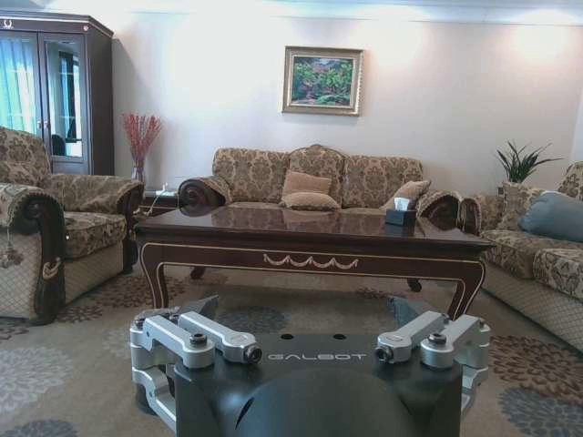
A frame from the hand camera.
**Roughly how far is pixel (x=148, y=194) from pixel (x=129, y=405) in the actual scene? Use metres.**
2.17 m.

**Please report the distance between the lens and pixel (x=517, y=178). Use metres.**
3.41 m.

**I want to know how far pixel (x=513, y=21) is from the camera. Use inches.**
138 in.

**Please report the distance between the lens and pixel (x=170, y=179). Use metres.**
3.88 m.

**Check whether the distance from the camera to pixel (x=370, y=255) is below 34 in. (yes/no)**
No.

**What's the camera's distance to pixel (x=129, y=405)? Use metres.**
1.19 m.

